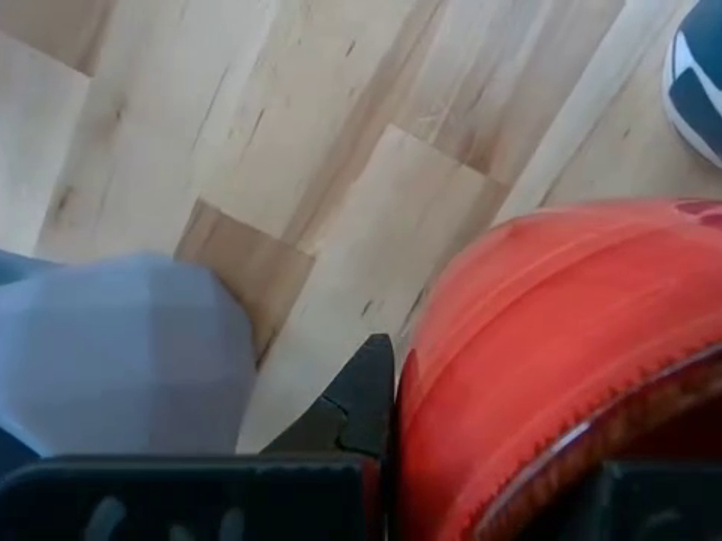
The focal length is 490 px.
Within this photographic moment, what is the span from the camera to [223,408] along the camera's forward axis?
122 millimetres

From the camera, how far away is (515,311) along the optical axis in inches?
2.41

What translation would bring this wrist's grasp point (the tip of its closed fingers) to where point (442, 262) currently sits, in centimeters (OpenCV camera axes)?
(1.5, -2.3, 5.1)

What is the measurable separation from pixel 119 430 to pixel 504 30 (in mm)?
141

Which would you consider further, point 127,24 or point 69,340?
point 127,24

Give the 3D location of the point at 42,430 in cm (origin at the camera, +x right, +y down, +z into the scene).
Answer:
(-4.7, 2.4, 7.1)

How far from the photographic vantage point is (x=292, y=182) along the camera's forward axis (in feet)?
0.51

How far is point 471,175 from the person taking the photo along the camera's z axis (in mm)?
153

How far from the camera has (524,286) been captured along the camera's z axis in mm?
65

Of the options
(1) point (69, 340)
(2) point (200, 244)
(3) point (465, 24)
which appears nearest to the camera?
(1) point (69, 340)

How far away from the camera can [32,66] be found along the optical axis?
0.15 metres

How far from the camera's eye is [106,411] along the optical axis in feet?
0.27

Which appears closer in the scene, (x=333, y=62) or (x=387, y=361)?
(x=387, y=361)

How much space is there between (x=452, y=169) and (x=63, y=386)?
0.12 metres

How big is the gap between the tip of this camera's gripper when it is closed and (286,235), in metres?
0.07

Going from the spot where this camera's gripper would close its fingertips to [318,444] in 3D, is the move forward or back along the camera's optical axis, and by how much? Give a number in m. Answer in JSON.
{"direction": "back", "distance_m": 0.048}

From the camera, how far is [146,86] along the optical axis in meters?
0.15

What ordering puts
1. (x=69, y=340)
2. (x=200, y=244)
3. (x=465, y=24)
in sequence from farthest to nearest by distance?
(x=200, y=244) > (x=465, y=24) > (x=69, y=340)

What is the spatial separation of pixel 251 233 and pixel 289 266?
0.65 inches

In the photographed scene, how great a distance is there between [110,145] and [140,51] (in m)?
0.03

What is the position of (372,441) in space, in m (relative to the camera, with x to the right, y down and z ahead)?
(0.001, 0.022, 0.063)

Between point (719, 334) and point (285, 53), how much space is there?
13.7 centimetres

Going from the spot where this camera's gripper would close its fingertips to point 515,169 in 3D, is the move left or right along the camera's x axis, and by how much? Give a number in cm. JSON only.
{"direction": "right", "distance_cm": 3.6}

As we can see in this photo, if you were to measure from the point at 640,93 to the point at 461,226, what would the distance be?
0.07 metres

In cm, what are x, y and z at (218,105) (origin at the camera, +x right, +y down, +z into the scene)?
(-4.4, -5.1, 15.2)

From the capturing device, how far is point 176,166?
0.16 metres

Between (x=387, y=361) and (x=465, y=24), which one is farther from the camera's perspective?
(x=465, y=24)
